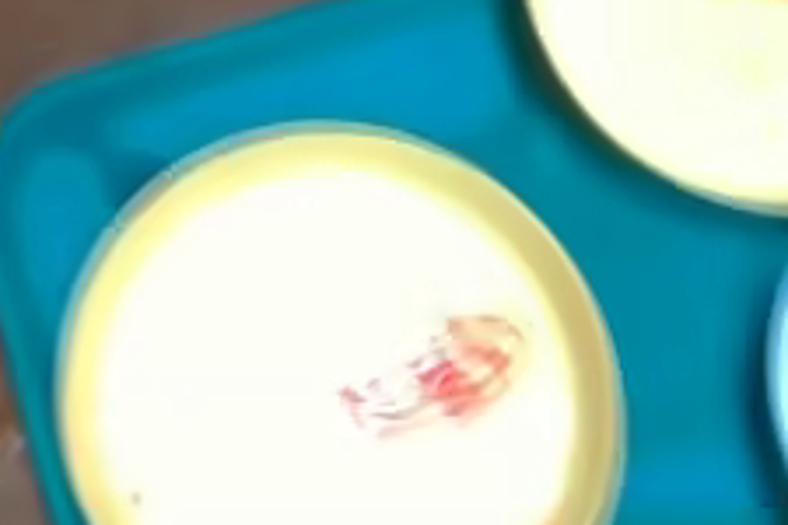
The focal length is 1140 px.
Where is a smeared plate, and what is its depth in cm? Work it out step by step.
Pixel: (330, 390)
Opposite edges: (64, 411), (618, 411)
Span in pixels = 618 - 64 = 554 px
Real span: about 18.6 cm
Distance = focal length * real span / span in pixels = 1140 * 18.6 / 554 = 38.3 cm
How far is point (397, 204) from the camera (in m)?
0.416
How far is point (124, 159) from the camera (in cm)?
42.6
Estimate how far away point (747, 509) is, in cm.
38.7
